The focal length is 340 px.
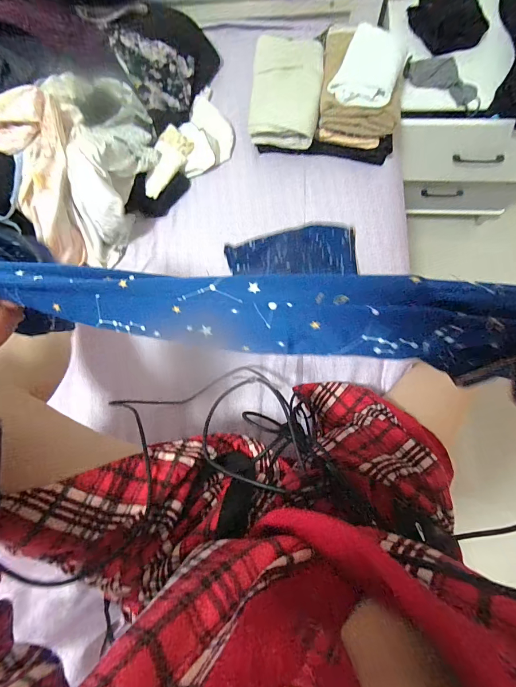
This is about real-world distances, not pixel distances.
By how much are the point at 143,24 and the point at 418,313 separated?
91.2cm

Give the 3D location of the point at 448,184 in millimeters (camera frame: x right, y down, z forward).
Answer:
(548, -460, 969)

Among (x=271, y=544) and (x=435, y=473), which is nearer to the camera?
(x=271, y=544)

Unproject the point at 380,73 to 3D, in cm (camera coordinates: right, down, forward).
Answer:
(24.5, -53.8, 66.9)

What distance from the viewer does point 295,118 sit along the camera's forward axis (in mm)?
705

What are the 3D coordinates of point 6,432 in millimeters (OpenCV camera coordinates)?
(-271, 96, 362)

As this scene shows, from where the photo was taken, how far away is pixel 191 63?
767 millimetres

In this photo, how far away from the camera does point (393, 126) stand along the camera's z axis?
68.9cm

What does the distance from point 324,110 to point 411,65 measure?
309 millimetres

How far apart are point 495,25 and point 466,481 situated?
5.335 ft

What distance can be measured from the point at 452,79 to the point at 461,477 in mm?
1537

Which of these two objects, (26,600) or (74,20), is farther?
(74,20)

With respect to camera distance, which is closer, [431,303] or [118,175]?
[431,303]

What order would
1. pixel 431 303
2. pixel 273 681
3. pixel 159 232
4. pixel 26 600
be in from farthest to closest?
pixel 159 232 > pixel 26 600 > pixel 431 303 > pixel 273 681

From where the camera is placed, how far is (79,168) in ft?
1.930

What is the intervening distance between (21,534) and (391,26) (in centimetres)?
122.6

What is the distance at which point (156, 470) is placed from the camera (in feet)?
1.351

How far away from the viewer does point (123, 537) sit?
1.228 ft

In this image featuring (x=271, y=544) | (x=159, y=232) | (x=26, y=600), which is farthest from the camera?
(x=159, y=232)

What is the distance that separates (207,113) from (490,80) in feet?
2.116

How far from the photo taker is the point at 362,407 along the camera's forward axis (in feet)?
1.976

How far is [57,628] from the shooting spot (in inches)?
16.67

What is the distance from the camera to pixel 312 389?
636 mm
